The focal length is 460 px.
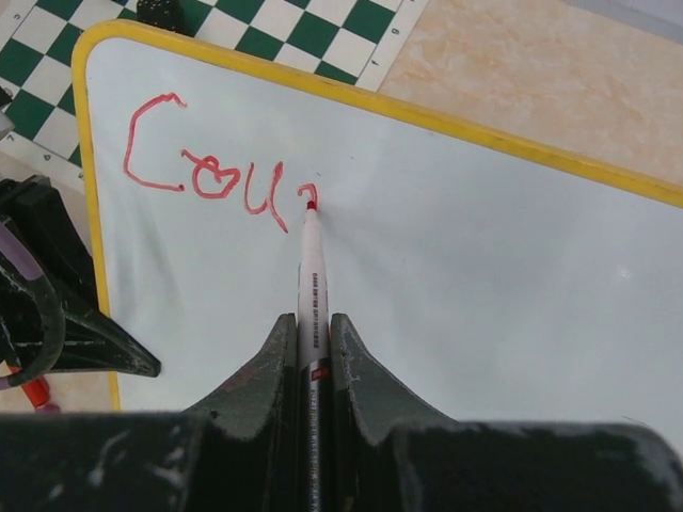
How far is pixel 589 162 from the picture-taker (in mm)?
160

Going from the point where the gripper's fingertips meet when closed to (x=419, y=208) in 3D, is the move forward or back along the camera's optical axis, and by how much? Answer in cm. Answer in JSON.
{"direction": "forward", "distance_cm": 3.2}

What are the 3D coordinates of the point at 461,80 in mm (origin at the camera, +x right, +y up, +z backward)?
(106, 155, -409)

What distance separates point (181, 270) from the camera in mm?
229

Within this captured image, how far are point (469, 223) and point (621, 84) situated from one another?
336 millimetres

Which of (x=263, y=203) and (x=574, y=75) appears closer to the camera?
(x=263, y=203)

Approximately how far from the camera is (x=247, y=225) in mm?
205

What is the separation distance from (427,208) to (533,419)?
0.128 meters

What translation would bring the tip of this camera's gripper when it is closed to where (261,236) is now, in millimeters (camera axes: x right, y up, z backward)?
(-28, 30, -57)

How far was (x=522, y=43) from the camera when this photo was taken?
16.42 inches

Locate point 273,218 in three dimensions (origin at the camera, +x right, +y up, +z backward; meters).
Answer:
(-0.029, 0.016, -0.199)

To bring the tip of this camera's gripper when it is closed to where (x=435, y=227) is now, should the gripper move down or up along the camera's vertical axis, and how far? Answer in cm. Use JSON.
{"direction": "up", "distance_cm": 3.3}

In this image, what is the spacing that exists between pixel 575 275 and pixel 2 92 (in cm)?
27.4

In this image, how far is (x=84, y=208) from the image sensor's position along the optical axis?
377 mm

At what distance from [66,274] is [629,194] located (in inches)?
10.89

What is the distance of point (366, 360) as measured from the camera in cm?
9.8

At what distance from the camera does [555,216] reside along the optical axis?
0.171m

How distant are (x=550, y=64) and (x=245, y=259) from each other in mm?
350

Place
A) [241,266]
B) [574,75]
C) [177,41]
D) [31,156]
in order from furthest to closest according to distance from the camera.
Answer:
[574,75]
[31,156]
[241,266]
[177,41]

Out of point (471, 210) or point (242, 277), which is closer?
point (471, 210)

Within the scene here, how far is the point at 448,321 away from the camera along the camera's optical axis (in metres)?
0.209

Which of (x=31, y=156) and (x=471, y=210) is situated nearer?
(x=471, y=210)

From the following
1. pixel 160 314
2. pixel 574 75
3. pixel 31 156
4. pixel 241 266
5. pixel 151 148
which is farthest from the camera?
pixel 574 75

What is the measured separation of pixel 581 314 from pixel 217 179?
0.161 metres

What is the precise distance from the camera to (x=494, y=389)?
22.6 cm

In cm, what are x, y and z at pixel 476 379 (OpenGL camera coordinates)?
(6.5, -6.0, -22.4)

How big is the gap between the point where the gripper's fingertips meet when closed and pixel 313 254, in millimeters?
24
